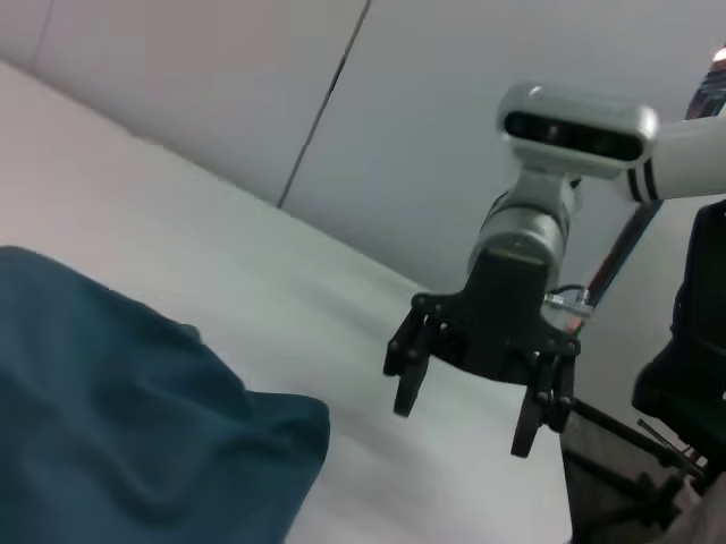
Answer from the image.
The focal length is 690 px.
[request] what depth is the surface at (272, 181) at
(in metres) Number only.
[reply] 0.906
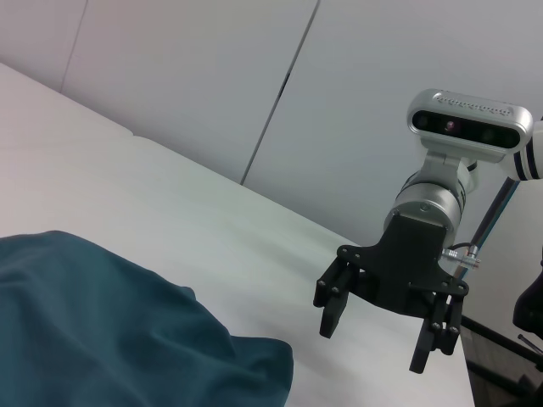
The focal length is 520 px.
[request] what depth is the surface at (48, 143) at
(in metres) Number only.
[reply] 0.692
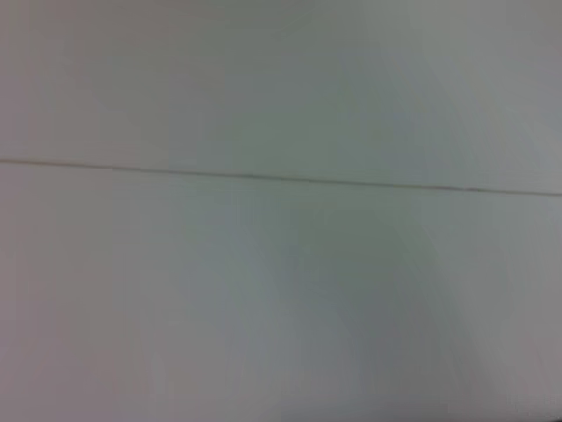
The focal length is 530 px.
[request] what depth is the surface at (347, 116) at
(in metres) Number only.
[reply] 0.410
